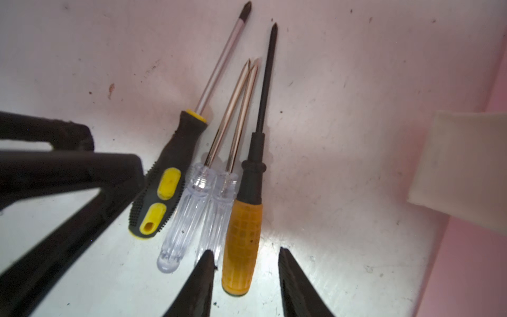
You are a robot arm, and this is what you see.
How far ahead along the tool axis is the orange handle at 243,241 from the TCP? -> The fingertips would come level with the orange handle at 243,241 after a forward move of 1.3 cm.
